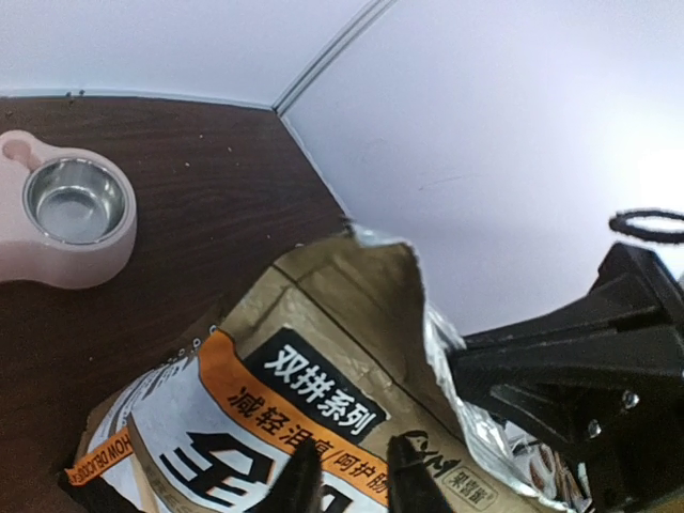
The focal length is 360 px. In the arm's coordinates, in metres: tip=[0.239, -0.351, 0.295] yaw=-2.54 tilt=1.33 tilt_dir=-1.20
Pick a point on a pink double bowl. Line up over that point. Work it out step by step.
Pink double bowl: pixel (67, 202)
Where the gripper would land: (326, 462)
Error right in the picture ≈ -0.195 m
Error up in the picture ≈ 0.239 m
Picture right, in the arm's axes = (cos(yaw), sin(yaw)) = (cos(-2.54), sin(-2.54)) = (-0.824, -0.566)
Picture up, in the arm's axes = (-sin(yaw), cos(yaw)) = (0.566, -0.824)
Move = error right · picture right + error up · picture up = -0.195 · (-0.824, -0.566) + 0.239 · (0.566, -0.824) = (0.296, -0.087) m
New position = tip + move = (0.239, -0.351) + (0.296, -0.087) = (0.535, -0.438) m
Distance to move = √(0.296² + (-0.087)²) = 0.309 m
Lined up before the move (within 0.02 m)? 0.309 ≥ 0.02, so no
